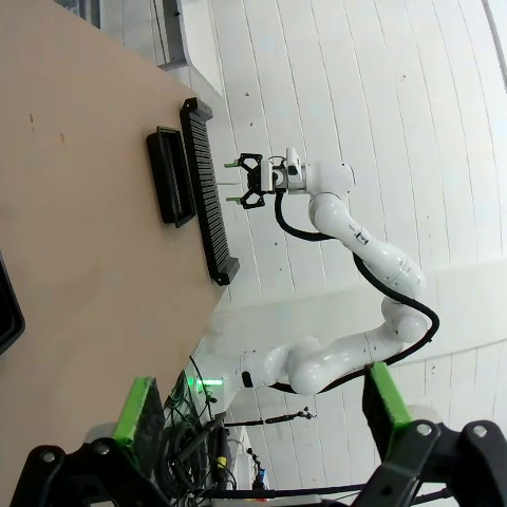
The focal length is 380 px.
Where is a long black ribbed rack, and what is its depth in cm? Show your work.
Pixel: (195, 113)
Endpoints: (192, 99), (226, 284)
Size in the image = √((226 - 192)² + (284 - 99)²) = 188 px
Physical size ≈ 47.8 cm
Distance = focal length × physical size / size in the image = 380 × 47.8 / 188 = 96.6 cm
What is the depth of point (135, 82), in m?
0.61
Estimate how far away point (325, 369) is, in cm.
104.3
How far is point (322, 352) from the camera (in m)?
1.07
